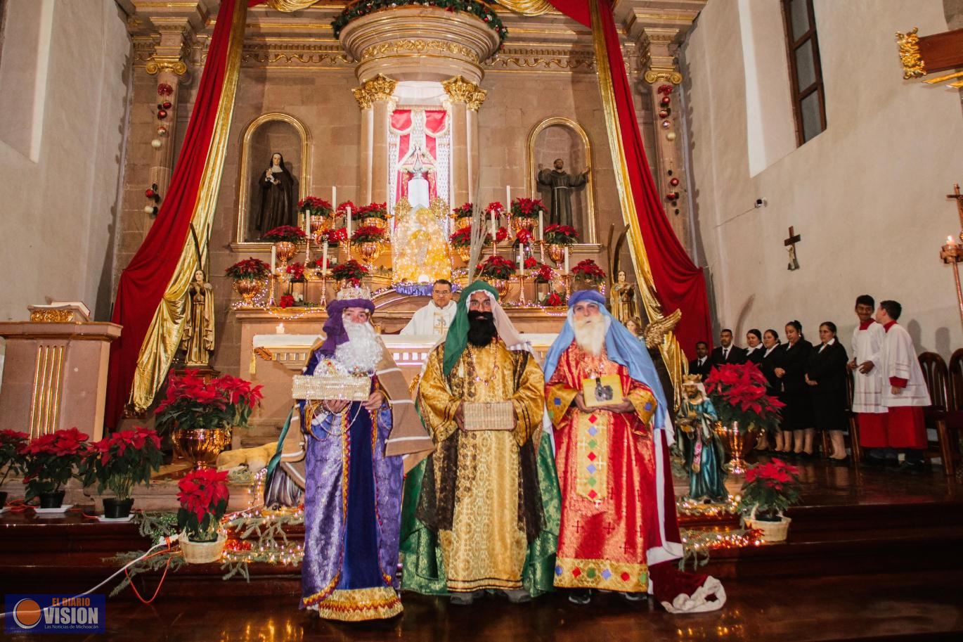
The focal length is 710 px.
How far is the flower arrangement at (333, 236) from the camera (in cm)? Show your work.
Edge pixels: (318, 241), (347, 237)
Actual size ≈ 37.5 cm
Size in pixels = √((347 - 318)² + (241 - 237)²) = 29 px
Distance = focal length · actual size / size in pixels = 710 · 37.5 / 29 = 918.1 cm
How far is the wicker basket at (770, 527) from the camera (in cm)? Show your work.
Edge pixels: (743, 520), (791, 520)
Actual size ≈ 30.5 cm
Size in pixels = 791 - 743 = 48 px
Distance = focal length · actual size / size in pixels = 710 · 30.5 / 48 = 451.1 cm
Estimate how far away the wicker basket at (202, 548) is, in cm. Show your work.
Edge pixels: (178, 544), (225, 544)
Actual size ≈ 27.3 cm
Size in pixels = 225 - 178 = 47 px
Distance = focal length · actual size / size in pixels = 710 · 27.3 / 47 = 412.4 cm
